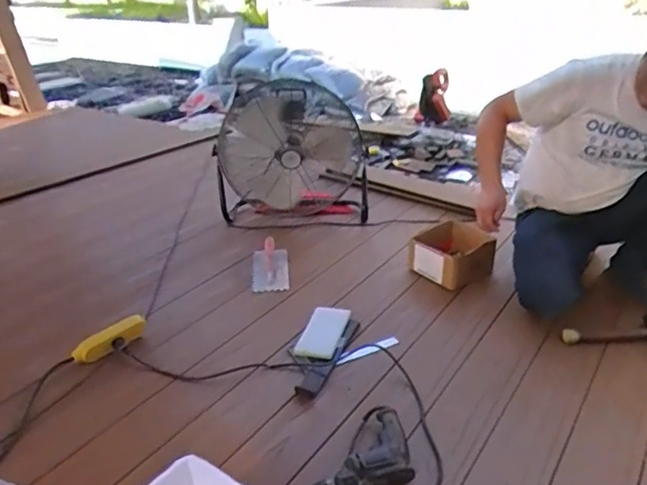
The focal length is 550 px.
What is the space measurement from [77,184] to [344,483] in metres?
2.07

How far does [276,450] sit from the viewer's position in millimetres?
1170

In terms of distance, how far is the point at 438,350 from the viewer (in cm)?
143.6

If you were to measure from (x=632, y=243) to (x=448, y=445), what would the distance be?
0.89 metres

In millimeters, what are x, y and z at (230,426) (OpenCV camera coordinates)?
(-208, 411, 1225)

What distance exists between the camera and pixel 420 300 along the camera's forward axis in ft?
5.43

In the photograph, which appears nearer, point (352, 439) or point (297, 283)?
point (352, 439)

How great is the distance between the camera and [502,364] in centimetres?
138.7

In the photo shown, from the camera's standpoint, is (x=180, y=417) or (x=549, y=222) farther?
(x=549, y=222)

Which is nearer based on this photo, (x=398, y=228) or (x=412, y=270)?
(x=412, y=270)

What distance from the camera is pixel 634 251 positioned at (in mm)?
1620

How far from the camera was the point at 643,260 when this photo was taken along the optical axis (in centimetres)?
163.1

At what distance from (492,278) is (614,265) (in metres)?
0.36

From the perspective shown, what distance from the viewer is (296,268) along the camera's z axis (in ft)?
6.02

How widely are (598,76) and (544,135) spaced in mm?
202

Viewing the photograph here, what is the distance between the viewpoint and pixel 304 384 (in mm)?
1318

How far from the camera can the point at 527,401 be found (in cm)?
127.5

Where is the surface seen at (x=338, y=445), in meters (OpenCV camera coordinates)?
(0.032, 0.437, 1.178)

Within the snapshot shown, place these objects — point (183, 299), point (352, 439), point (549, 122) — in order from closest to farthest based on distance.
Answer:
point (352, 439)
point (549, 122)
point (183, 299)

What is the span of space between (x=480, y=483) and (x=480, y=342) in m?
0.45

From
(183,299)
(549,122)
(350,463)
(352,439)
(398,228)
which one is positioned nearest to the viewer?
(350,463)

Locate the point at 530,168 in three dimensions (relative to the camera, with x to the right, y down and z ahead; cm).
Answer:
(61.7, -22.2, 162.9)

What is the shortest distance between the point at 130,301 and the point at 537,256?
4.149 ft
